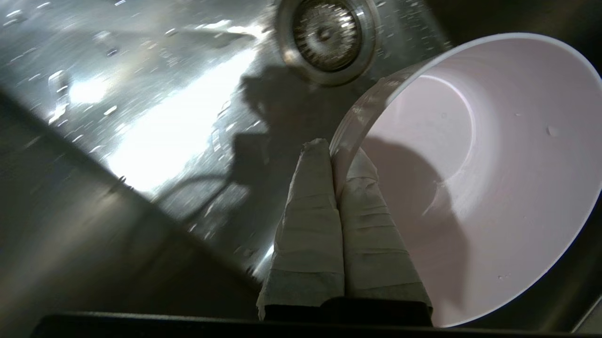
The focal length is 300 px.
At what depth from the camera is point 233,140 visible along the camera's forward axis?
0.33 meters

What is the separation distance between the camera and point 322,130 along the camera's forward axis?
1.200 ft

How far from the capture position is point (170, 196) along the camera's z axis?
310mm

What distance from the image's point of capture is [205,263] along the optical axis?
32.1cm

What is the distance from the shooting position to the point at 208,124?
0.32 metres

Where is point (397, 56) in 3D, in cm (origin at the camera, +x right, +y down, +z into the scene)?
(12.1, -14.5, 38.4)

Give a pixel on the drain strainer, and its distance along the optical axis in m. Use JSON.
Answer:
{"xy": [326, 34], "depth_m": 0.348}

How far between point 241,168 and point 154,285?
14.8 cm

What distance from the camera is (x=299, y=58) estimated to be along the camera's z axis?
34.2cm

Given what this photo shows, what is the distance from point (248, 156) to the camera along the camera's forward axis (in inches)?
13.20

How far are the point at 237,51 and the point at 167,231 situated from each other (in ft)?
0.68

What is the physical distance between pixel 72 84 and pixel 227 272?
24.0 centimetres

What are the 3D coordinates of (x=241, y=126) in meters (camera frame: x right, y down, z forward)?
(-0.067, -0.048, 0.333)

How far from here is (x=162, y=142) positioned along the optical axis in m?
0.31

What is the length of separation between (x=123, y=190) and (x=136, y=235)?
0.05 metres
